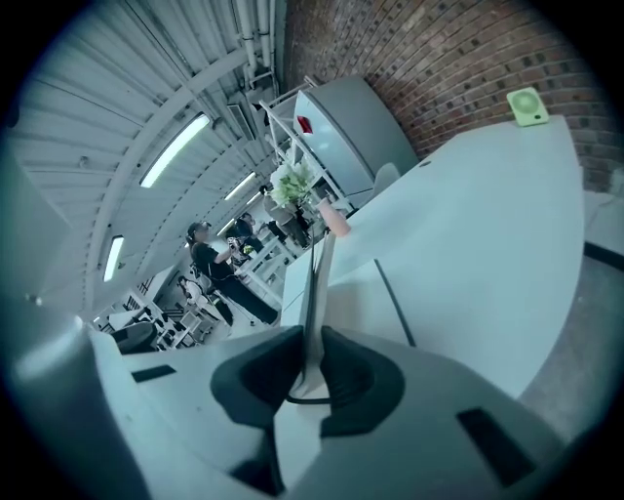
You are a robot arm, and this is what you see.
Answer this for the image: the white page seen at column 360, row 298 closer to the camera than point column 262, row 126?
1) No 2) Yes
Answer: 2)
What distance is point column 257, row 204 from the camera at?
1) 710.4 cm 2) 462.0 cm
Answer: 2)
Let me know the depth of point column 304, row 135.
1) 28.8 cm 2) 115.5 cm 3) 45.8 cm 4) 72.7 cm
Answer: 2)
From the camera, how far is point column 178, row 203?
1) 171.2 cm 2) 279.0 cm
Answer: 2)
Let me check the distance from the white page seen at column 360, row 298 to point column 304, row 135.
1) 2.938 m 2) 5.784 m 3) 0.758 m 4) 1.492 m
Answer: 4)
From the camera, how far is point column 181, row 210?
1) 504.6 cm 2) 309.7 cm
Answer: 2)
